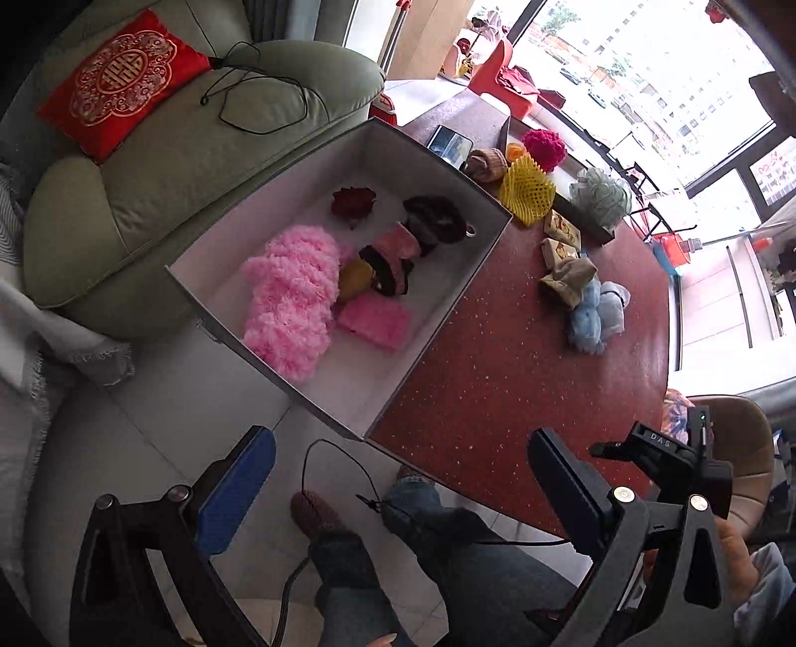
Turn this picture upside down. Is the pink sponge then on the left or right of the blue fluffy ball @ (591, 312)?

right

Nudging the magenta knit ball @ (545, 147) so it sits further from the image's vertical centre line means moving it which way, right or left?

right

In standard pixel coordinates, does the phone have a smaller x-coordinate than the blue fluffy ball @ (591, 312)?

yes

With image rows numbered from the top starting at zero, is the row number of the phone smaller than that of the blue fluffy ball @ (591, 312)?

yes

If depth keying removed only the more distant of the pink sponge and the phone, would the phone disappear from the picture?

yes

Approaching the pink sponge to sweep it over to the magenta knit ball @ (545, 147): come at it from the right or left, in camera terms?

left

